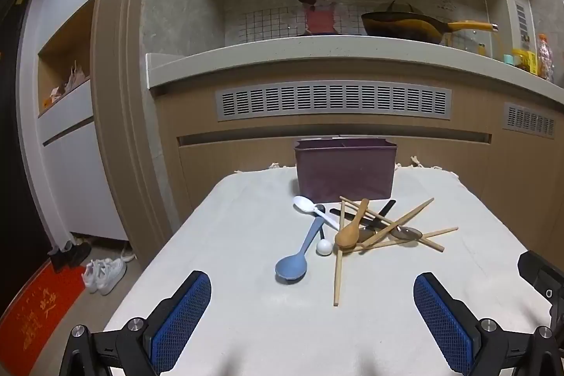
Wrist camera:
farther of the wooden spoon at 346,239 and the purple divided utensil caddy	The purple divided utensil caddy.
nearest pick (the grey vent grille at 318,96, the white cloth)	The white cloth.
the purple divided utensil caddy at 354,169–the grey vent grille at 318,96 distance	8.8 inches.
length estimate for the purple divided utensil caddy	7.2 inches.
